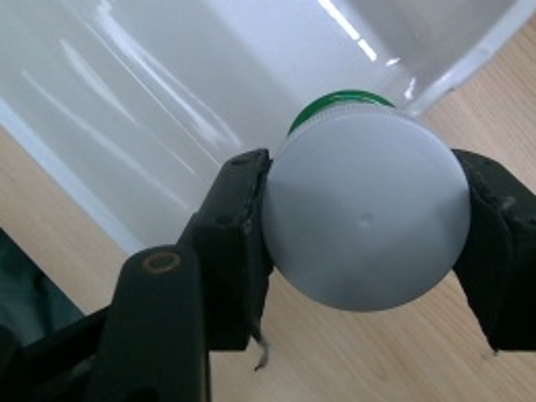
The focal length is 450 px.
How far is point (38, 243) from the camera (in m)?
0.297
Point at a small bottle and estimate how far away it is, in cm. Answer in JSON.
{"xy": [367, 187], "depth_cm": 8.6}
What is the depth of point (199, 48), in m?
0.278
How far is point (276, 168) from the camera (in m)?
0.087
